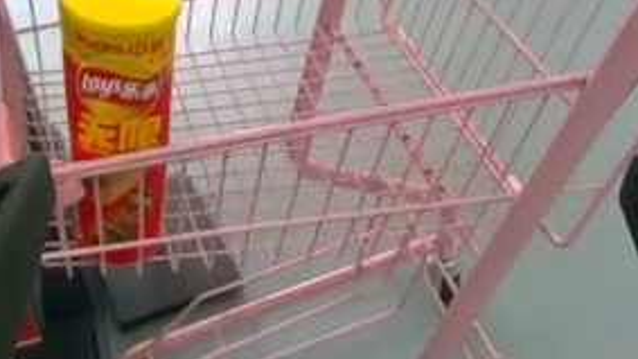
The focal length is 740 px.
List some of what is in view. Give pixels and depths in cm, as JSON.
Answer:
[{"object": "can", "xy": [113, 104], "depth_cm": 43.3}]

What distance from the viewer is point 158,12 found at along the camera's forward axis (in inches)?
16.09

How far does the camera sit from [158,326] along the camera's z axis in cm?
115.9

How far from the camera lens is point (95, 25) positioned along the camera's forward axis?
1.306ft

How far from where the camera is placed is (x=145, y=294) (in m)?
1.174

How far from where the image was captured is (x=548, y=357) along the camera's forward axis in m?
1.234

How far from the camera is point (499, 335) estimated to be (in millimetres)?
1252

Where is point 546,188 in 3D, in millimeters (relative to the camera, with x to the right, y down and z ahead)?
(160, 7, 530)

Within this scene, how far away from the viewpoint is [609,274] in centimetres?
135.9

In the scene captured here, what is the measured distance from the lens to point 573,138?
1.642 feet
